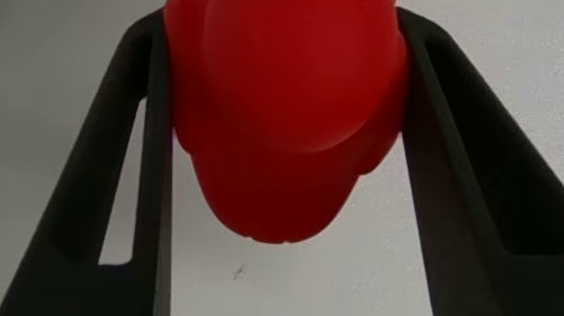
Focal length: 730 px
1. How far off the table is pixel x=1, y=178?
0.0 cm
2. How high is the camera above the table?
20.0 cm
